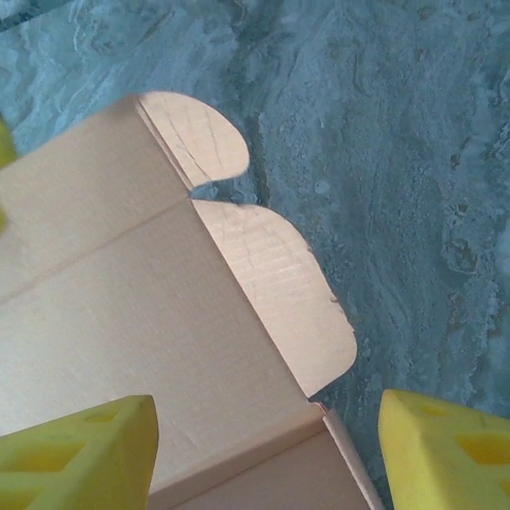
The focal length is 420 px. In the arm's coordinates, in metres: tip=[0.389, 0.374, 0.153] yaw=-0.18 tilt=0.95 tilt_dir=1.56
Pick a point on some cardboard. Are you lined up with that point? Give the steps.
Cardboard: at (119, 287)
Where the gripper would land if it went straight down: (328, 445)
Error right in the picture ≈ -0.065 m
Error up in the picture ≈ 0.052 m
Picture right, in the arm's axes = (cos(yaw), sin(yaw)) = (cos(-0.18), sin(-0.18)) = (0.984, -0.179)
Picture up, in the arm's axes = (-sin(yaw), cos(yaw)) = (0.179, 0.984)
Move = error right × picture right + error up × picture up = -0.065 × (0.984, -0.179) + 0.052 × (0.179, 0.984) = (-0.055, 0.063) m
Target = tip + move = (0.389, 0.374) + (-0.055, 0.063) = (0.334, 0.437) m
Length of the move = √((-0.055)² + 0.063²) = 0.084 m
Lined up (within 0.02 m)? 0.084 ≥ 0.02, so no
